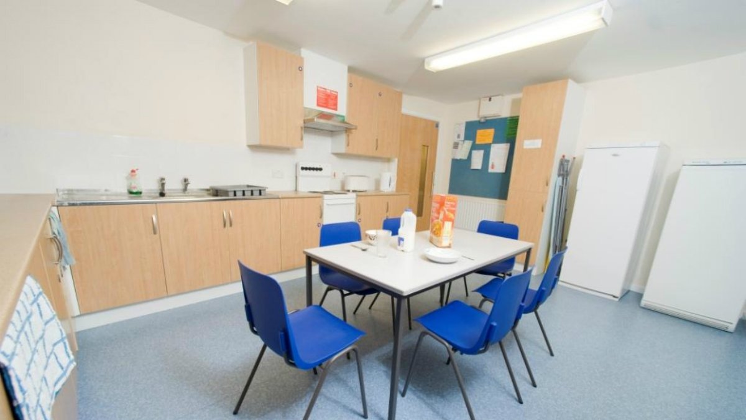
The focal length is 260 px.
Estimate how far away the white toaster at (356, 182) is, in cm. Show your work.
Edges: (343, 183), (370, 183)
Real size ~ 38.4 cm
Size in pixels = 370 - 343 = 27 px
Distance = focal length * real size / size in pixels = 260 * 38.4 / 27 = 369.8 cm
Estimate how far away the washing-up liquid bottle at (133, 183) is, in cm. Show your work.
Edges: (131, 168), (136, 195)
Real size ~ 23.4 cm
Size in pixels = sqrt((136 - 131)**2 + (195 - 168)**2) = 27 px
Distance = focal length * real size / size in pixels = 260 * 23.4 / 27 = 225.3 cm
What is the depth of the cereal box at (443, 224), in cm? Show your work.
Edges: (445, 194), (440, 247)
Real size ~ 38.3 cm
Size in pixels = sqrt((445 - 440)**2 + (247 - 194)**2) = 53 px
Distance = focal length * real size / size in pixels = 260 * 38.3 / 53 = 187.9 cm
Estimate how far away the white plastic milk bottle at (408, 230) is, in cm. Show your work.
Edges: (408, 208), (405, 252)
Real size ~ 29.0 cm
Size in pixels = sqrt((408 - 405)**2 + (252 - 208)**2) = 44 px
Distance = focal length * real size / size in pixels = 260 * 29.0 / 44 = 171.4 cm
